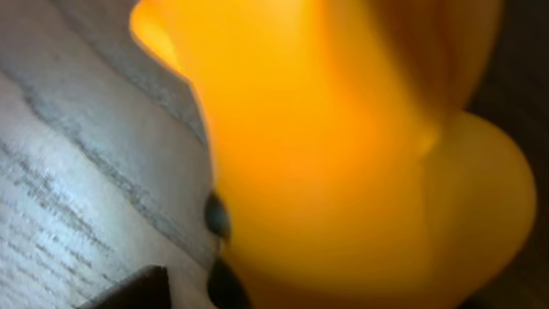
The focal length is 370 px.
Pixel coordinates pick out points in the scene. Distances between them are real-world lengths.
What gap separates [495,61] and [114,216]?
0.127 m

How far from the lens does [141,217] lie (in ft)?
0.394

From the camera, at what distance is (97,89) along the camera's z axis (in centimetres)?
11.4

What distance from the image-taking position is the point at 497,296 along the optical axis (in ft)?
0.401

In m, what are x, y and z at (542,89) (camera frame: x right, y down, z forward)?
(0.083, -0.020, 0.111)

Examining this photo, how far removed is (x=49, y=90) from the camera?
0.114 m

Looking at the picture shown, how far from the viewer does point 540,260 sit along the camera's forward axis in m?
0.120

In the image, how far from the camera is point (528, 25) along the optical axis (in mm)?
108

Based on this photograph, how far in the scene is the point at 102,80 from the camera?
0.373ft

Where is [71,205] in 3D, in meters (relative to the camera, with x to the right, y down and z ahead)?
(-0.064, 0.016, 0.120)

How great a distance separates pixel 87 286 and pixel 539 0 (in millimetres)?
166

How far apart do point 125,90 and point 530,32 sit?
12.3cm

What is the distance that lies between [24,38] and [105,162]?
4.2cm

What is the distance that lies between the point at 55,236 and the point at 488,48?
14.6cm

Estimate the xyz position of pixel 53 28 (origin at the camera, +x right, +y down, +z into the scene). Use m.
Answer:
(-0.064, -0.037, 0.112)

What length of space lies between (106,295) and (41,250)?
25 mm

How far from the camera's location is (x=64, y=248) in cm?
12.2

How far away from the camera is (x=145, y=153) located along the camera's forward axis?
117mm
